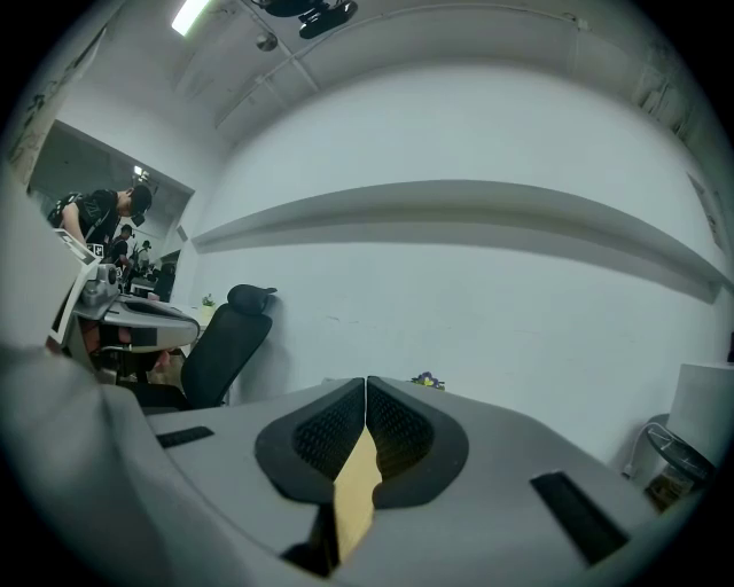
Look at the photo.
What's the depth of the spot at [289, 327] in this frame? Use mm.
Around 831 mm.

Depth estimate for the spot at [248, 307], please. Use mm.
The depth is 809 mm.

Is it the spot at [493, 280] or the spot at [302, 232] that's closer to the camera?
The spot at [493, 280] is in front.

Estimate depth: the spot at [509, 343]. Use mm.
The camera is 466 mm from the spot at [509, 343].

